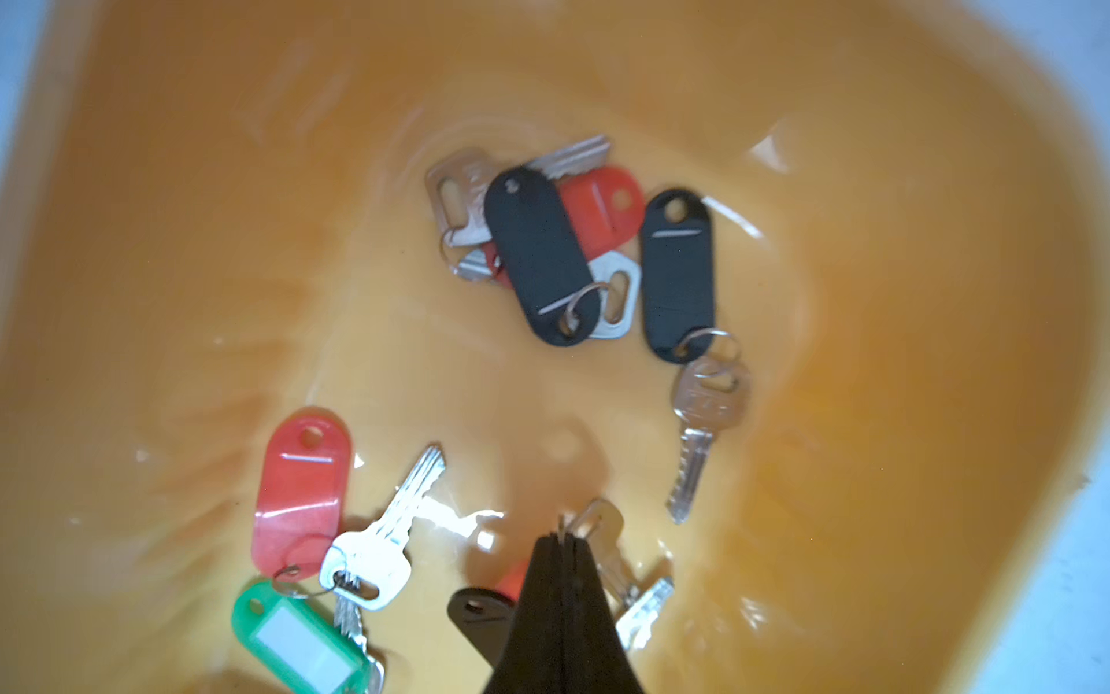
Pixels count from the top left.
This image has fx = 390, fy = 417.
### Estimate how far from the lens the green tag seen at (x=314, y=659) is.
The depth is 0.123 m.

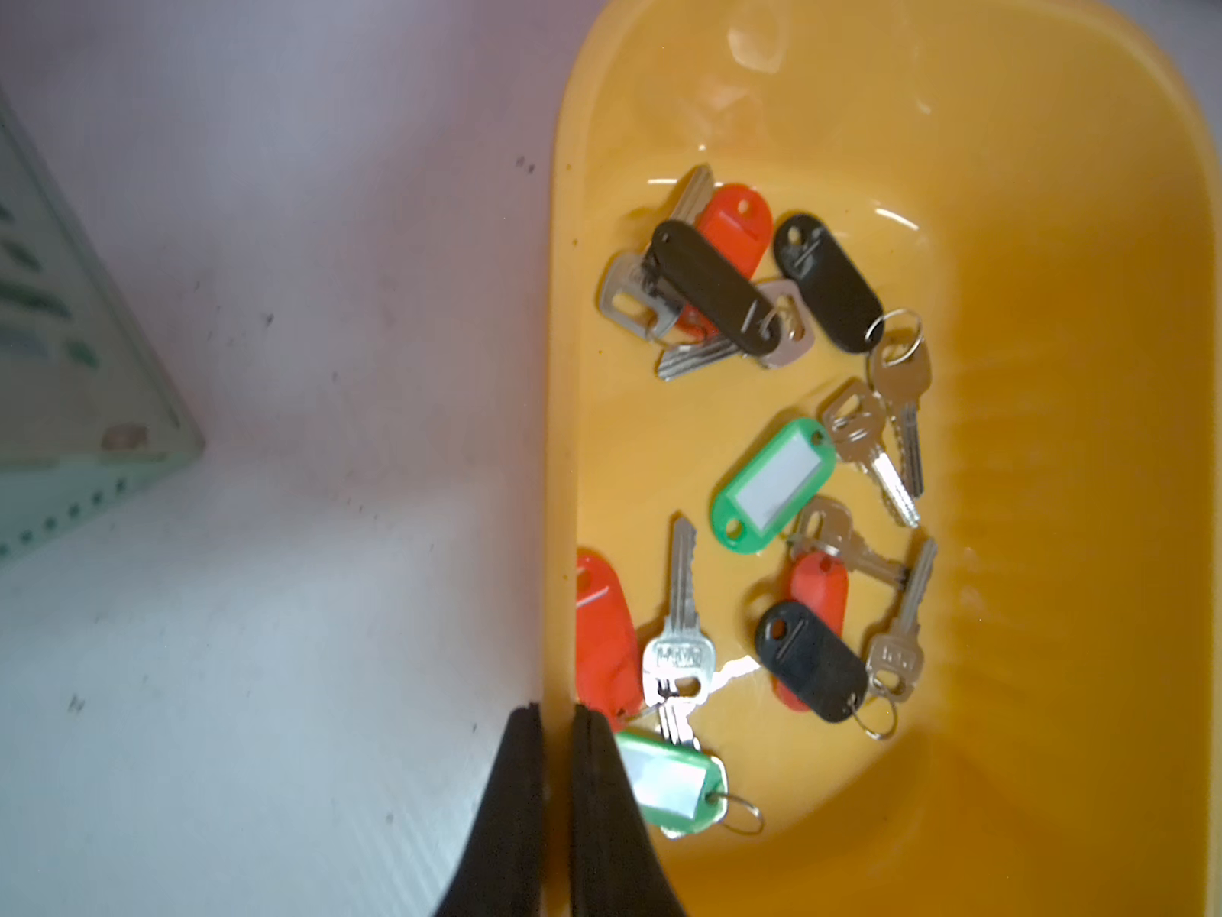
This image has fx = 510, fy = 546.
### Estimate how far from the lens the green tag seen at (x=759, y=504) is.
The depth is 0.166 m.

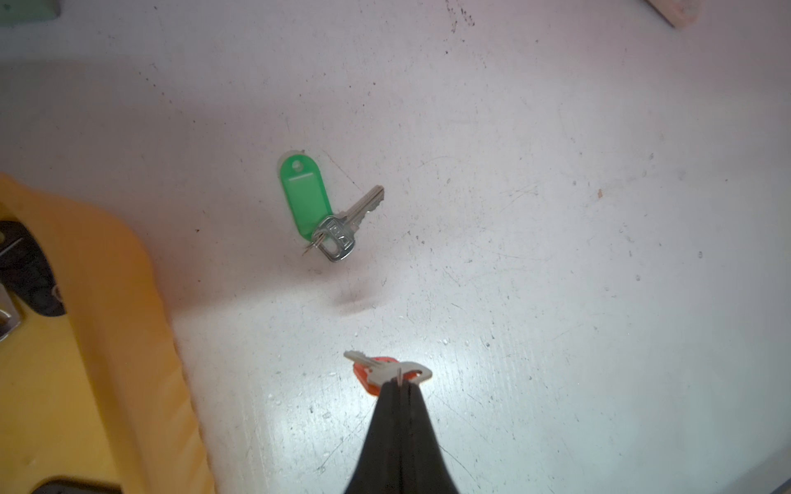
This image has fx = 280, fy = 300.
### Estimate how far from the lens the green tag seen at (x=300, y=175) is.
The depth is 0.159 m.

